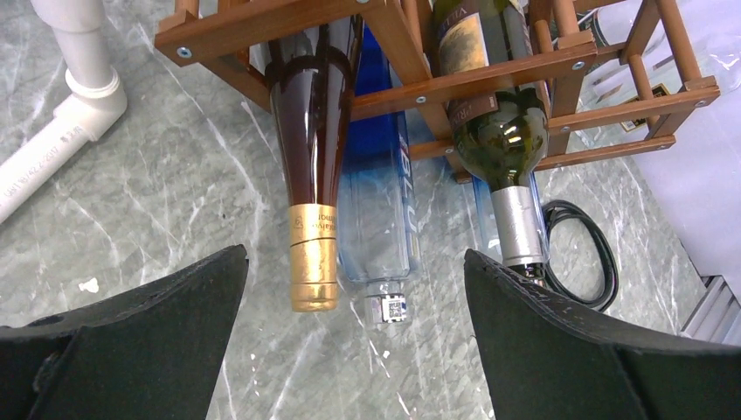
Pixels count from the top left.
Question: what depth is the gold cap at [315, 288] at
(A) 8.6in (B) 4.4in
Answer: A

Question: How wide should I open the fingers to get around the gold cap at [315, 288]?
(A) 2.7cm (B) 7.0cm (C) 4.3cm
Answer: A

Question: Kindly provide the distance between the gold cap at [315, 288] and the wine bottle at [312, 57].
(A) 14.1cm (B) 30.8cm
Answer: A

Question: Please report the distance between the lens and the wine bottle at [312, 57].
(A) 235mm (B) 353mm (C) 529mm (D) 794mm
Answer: A

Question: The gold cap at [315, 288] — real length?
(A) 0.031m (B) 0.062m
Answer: B

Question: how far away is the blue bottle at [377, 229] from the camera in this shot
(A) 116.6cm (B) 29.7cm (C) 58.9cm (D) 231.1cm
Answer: B

